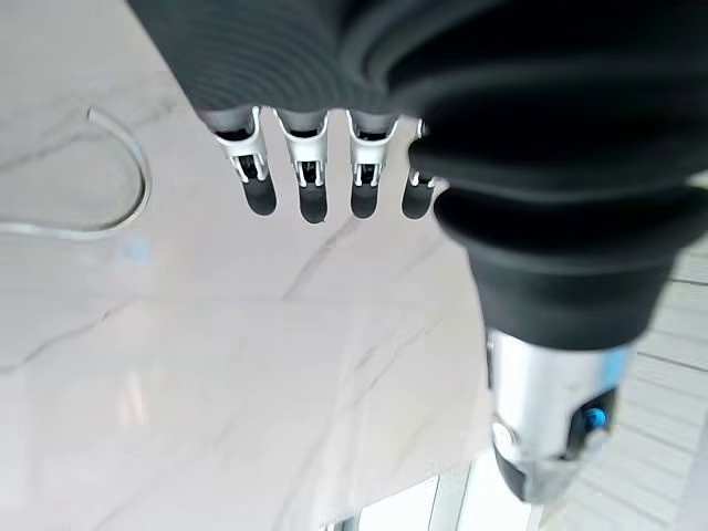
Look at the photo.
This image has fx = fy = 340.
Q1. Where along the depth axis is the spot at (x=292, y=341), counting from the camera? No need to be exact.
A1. It's about 90 cm away.

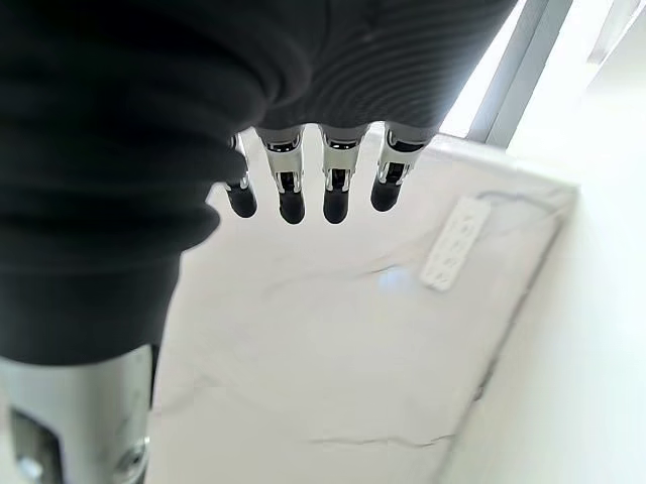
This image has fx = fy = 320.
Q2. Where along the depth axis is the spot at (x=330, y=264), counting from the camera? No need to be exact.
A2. It's about 84 cm away.

